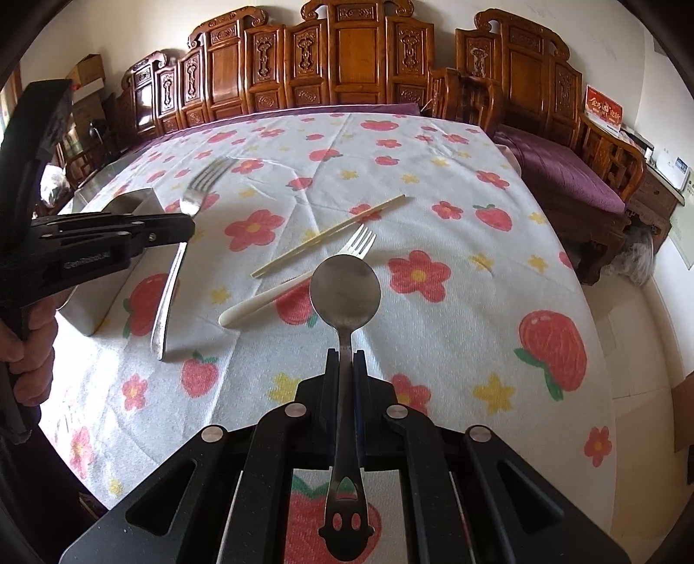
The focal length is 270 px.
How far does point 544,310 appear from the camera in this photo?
7.57 inches

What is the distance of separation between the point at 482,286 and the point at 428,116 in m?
0.941

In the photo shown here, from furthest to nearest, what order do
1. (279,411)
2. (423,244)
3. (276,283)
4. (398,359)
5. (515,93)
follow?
(515,93)
(423,244)
(276,283)
(398,359)
(279,411)

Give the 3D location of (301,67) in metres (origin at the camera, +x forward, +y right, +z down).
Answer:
(0.921, -0.210, -1.072)

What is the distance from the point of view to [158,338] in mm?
193

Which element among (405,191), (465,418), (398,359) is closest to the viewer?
(465,418)

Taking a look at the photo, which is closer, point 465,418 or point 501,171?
point 465,418

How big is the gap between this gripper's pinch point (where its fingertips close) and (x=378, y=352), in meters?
0.057

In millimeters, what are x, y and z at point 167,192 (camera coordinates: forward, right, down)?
(369, -313, -177)

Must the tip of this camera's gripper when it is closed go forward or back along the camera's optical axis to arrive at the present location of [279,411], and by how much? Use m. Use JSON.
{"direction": "back", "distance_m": 0.051}

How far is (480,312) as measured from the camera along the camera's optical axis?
19.7 cm

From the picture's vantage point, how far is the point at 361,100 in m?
1.005

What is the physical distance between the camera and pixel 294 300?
213 mm

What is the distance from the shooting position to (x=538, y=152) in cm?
64.2

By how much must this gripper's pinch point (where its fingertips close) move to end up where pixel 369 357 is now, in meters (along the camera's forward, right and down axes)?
(0.050, 0.016, 0.008)

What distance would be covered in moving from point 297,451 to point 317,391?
0.095 ft

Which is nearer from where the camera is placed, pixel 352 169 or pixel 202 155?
pixel 352 169

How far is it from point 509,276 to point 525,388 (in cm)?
10.9

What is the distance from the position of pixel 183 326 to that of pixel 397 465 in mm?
209

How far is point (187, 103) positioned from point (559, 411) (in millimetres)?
1873

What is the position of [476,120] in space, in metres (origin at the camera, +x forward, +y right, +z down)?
(0.675, 0.438, -0.573)

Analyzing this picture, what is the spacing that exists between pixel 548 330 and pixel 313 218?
0.257 meters

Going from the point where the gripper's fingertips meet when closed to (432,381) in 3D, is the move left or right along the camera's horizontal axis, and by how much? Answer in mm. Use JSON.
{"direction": "right", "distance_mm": 58}

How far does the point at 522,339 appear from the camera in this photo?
0.585 ft

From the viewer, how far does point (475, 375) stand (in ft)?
0.545

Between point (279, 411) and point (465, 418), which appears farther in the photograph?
point (465, 418)

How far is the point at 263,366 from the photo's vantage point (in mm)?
179
